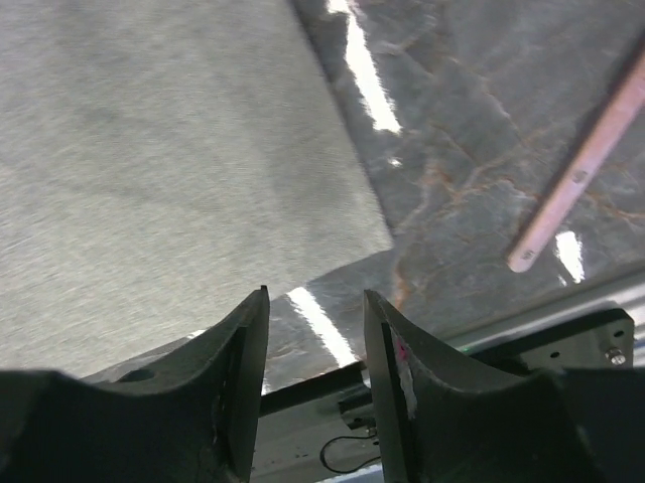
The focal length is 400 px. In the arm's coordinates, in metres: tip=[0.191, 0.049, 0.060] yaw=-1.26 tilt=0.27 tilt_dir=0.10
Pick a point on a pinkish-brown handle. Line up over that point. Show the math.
Pinkish-brown handle: pixel (628, 101)
Going straight down, the gripper lands at: (309, 224)
Gap right in the picture ≈ 0.133 m
Gap up in the picture ≈ 0.058 m
Picture right, in the arm's axes = (cos(yaw), sin(yaw)) = (cos(-1.26), sin(-1.26)) = (0.306, -0.952)
Picture up, in the arm's axes = (-sin(yaw), cos(yaw)) = (0.952, 0.306)
Move = gap right × picture right + gap up × picture up = 0.133 × (0.306, -0.952) + 0.058 × (0.952, 0.306) = (0.096, -0.109) m
New position = tip + move = (0.191, 0.049) + (0.096, -0.109) = (0.287, -0.060) m
Length of the move = √(0.096² + (-0.109)²) = 0.145 m
Lined up to begin with (within 0.02 m)? 0.145 ≥ 0.02, so no
